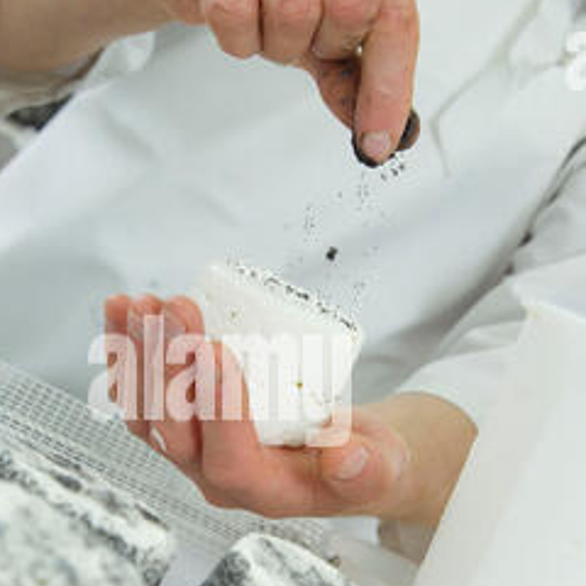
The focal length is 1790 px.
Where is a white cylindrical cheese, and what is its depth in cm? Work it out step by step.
Location: (282, 350)
Edge pixels: (225, 264), (328, 421)
Apparent span = √((328 − 225)² + (421 − 264)²) = 188 px
Real span ≈ 7.0 cm
Depth = focal length × real span / apparent span = 1790 × 7.0 / 188 = 66.6 cm
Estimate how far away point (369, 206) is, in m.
0.875
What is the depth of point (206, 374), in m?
0.619
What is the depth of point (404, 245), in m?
0.895
